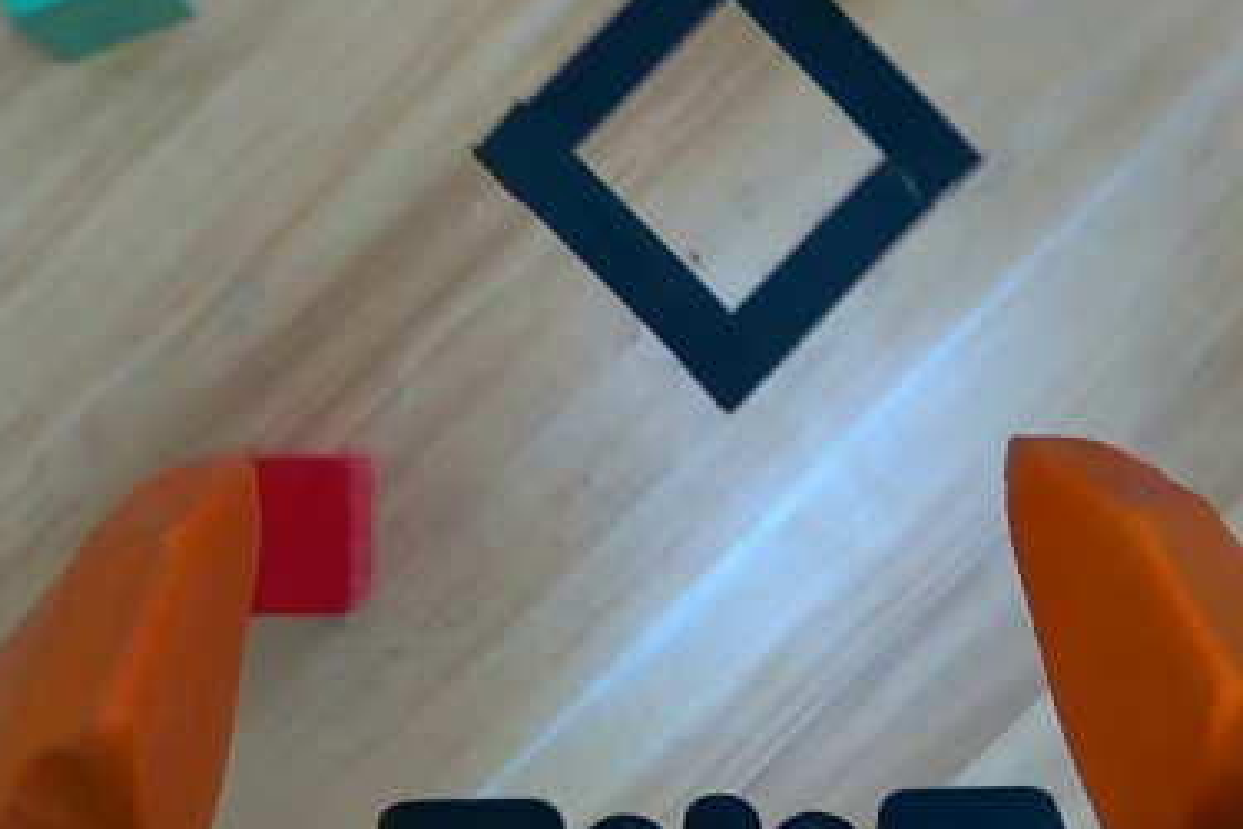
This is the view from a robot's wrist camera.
### In the horizontal range covered by the red cube at pixel <309, 532> and the rectangle, is the red cube at pixel <309, 532> at the left or right end?
Left

### Sweeping your eyes across from the right edge, would the red cube at pixel <309, 532> be seen before or after the midpoint?
After

### With scissors working up from the picture's bottom, which of the red cube at pixel <309, 532> or the rectangle do they reach first?
The red cube

### If objects were handed over in order from the top of the image to the bottom, which of the rectangle or the red cube at pixel <309, 532> would be handed over last?
The red cube

